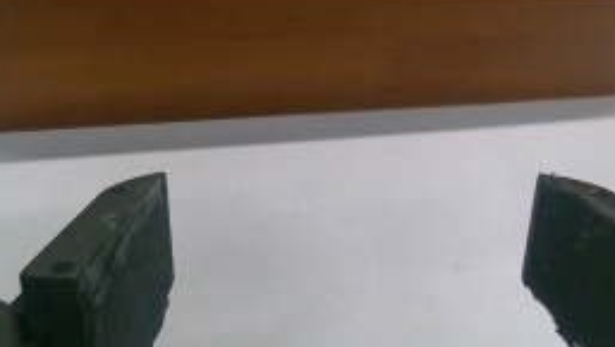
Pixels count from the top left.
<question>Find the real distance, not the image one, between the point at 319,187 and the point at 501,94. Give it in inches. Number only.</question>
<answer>3.4</answer>
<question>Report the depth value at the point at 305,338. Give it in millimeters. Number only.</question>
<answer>135</answer>
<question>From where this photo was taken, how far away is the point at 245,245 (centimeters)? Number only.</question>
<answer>15.0</answer>
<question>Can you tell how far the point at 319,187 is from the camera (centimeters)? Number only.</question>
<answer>16.7</answer>
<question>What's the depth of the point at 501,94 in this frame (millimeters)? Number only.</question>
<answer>203</answer>
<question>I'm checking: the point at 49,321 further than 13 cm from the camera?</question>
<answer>No.</answer>
